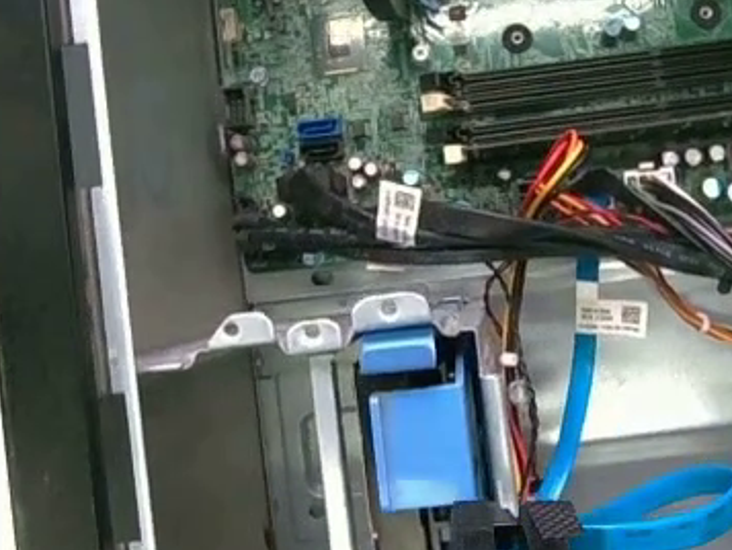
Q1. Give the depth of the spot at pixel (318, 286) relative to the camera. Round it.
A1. ~0.34 metres

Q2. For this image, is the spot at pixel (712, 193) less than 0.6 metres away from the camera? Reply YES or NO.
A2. YES

